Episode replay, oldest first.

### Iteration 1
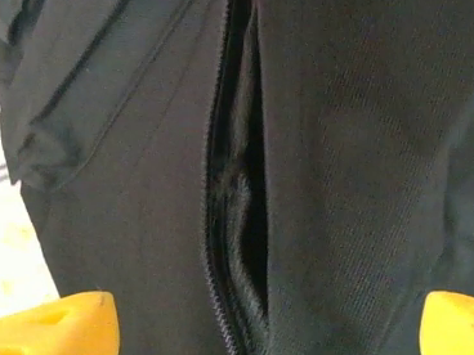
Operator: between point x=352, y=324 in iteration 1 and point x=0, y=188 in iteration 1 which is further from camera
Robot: point x=0, y=188 in iteration 1

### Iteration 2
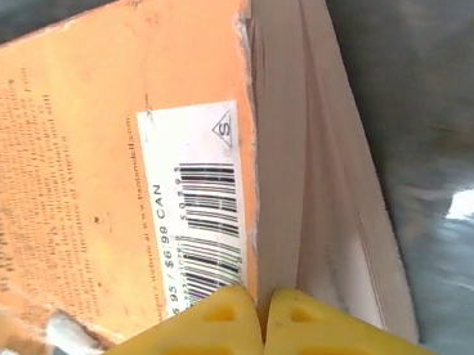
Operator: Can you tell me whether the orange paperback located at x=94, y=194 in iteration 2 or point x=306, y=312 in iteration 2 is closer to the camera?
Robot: point x=306, y=312 in iteration 2

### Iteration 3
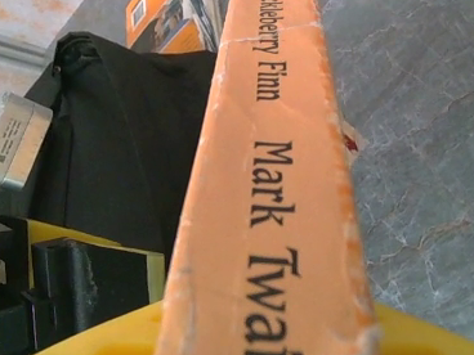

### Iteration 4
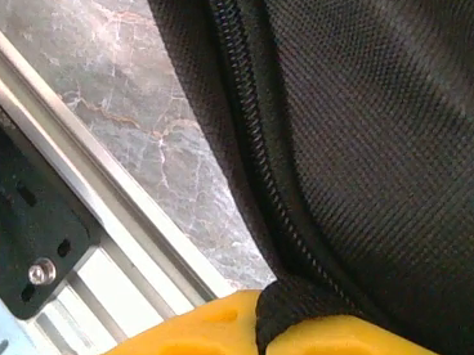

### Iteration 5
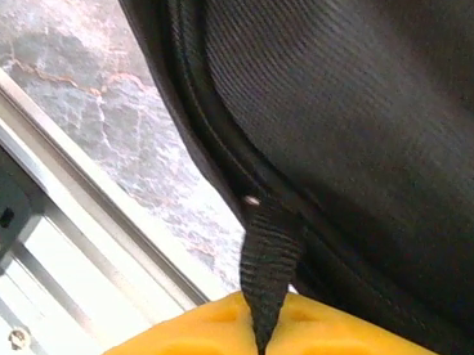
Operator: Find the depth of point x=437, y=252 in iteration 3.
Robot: around 249 mm

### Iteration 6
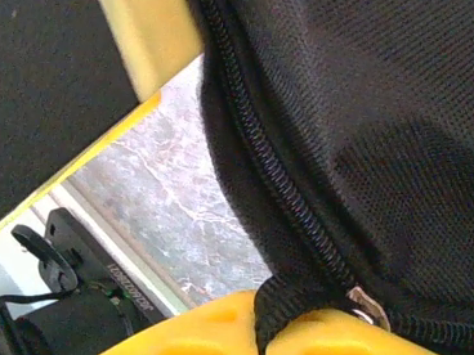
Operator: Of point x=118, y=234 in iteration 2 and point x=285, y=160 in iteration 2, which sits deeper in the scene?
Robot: point x=118, y=234 in iteration 2
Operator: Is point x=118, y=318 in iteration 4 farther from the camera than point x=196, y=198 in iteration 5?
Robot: yes
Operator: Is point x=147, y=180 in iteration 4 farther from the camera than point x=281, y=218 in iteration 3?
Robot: yes
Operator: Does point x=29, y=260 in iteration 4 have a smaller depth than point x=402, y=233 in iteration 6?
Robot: no
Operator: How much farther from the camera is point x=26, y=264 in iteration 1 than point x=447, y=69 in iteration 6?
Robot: 763 mm
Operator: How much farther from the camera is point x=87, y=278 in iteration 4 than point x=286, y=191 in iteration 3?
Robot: 207 mm
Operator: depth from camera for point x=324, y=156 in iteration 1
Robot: around 152 mm
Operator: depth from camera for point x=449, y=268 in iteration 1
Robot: around 170 mm
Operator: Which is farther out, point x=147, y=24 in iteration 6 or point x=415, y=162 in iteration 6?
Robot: point x=415, y=162 in iteration 6
